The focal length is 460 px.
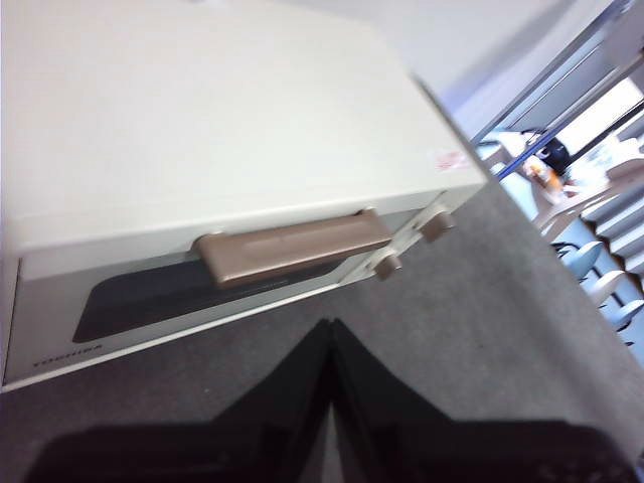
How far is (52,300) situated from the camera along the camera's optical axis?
0.711ft

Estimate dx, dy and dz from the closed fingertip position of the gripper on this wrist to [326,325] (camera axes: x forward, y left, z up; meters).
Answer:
(0.004, 0.002, 0.006)

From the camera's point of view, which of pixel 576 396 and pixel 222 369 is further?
pixel 576 396

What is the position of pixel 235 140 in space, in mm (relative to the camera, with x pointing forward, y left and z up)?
(259, 53, 58)

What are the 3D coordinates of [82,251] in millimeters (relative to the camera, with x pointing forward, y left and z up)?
(189, 102, -4)

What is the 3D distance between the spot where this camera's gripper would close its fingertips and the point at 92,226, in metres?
0.12

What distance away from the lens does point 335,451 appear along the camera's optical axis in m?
0.41

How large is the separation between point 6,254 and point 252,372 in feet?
0.88

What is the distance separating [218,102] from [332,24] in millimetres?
193

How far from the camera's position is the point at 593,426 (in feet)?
2.08

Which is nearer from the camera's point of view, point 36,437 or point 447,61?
point 36,437

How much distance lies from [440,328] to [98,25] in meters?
0.48

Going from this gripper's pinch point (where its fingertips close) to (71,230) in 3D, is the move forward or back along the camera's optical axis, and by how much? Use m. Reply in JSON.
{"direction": "forward", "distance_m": 0.057}

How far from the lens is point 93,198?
192mm

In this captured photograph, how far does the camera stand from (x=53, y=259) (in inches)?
7.26

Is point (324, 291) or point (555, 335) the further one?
point (555, 335)

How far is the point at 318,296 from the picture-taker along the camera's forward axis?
49.8 centimetres

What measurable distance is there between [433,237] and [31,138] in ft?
1.04

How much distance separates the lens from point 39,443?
30.1 centimetres

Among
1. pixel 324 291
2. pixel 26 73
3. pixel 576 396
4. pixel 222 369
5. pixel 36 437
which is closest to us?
pixel 26 73

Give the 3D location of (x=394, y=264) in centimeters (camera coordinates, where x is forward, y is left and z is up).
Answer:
(45.7, -6.5, -2.2)

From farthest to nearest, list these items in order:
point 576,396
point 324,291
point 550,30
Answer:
1. point 550,30
2. point 576,396
3. point 324,291

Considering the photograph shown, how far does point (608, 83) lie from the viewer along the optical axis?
1079mm

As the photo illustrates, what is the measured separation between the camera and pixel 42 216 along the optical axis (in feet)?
0.58

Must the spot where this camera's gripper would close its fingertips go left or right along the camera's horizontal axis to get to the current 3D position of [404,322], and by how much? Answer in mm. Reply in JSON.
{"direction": "right", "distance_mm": 88}

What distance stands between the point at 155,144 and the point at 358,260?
0.24m

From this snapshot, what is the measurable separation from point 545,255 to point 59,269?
81.8cm
